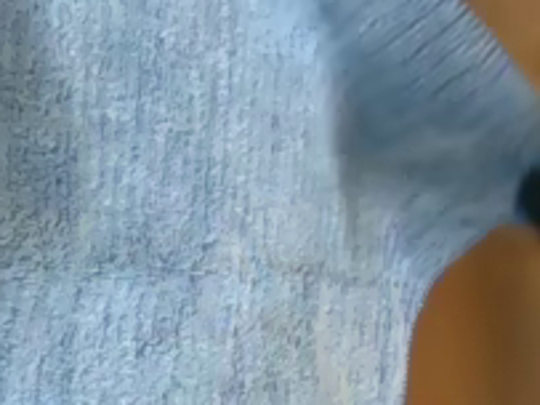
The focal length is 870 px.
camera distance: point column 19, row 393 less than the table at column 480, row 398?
Yes.
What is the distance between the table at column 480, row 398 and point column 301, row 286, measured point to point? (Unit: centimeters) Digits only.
23.9
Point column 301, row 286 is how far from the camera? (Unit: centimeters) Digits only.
32.4
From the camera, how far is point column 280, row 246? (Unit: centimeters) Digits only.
30.9
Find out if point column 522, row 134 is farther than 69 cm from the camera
No.
